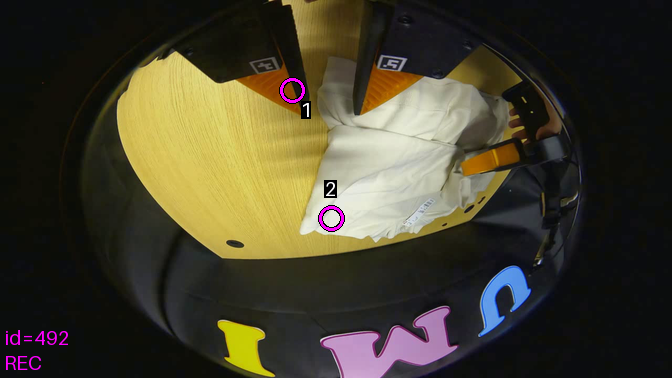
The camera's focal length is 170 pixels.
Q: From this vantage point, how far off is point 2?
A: 33.9 cm
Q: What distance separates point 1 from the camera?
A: 9.9 cm
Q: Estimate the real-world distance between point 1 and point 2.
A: 28.6 cm
